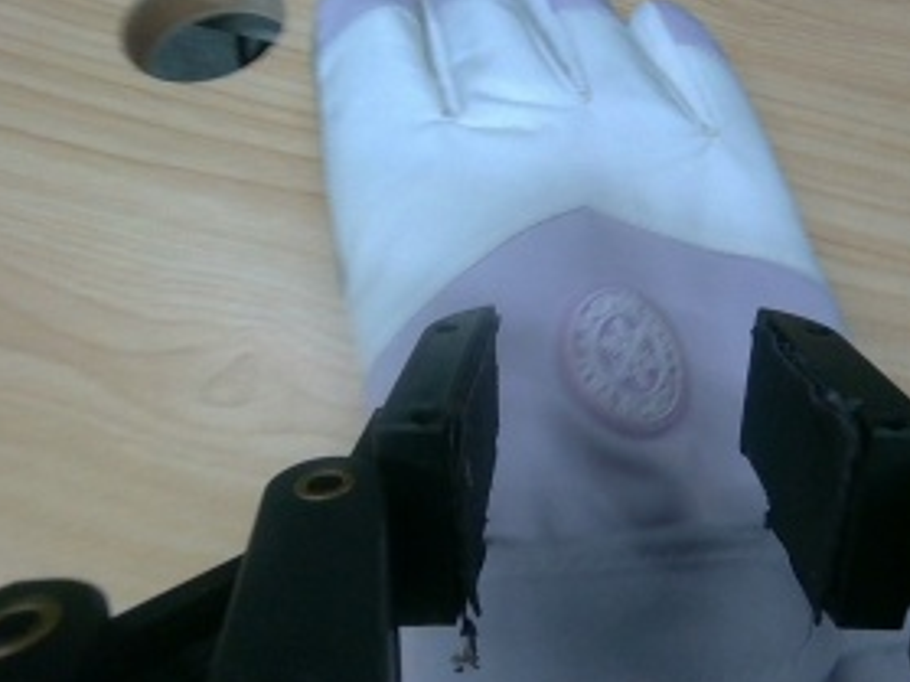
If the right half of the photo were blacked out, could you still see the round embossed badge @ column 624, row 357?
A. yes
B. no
B
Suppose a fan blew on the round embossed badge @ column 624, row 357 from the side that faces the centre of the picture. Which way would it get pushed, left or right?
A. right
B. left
A
